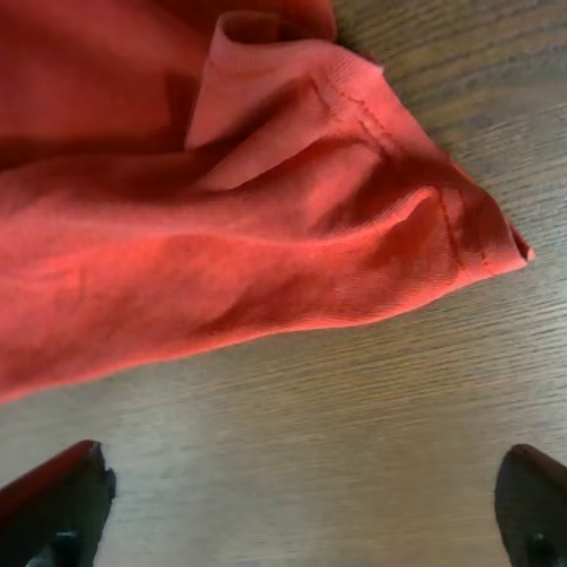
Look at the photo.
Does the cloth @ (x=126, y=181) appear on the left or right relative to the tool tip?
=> left
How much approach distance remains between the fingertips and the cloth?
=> approx. 3.2 inches
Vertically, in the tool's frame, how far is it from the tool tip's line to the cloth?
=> 1.4 inches up
